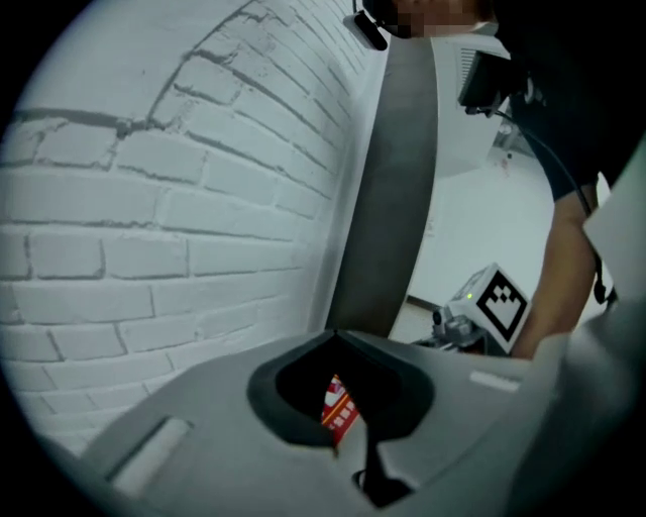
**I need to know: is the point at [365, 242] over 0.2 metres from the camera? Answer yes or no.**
Yes.

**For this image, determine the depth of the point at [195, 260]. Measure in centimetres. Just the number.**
17.9

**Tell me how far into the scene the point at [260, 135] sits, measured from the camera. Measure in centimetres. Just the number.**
19.6

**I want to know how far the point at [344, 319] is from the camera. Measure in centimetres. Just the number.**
44.2

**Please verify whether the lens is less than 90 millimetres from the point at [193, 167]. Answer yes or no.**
No.

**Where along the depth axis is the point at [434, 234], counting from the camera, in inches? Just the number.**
89.4

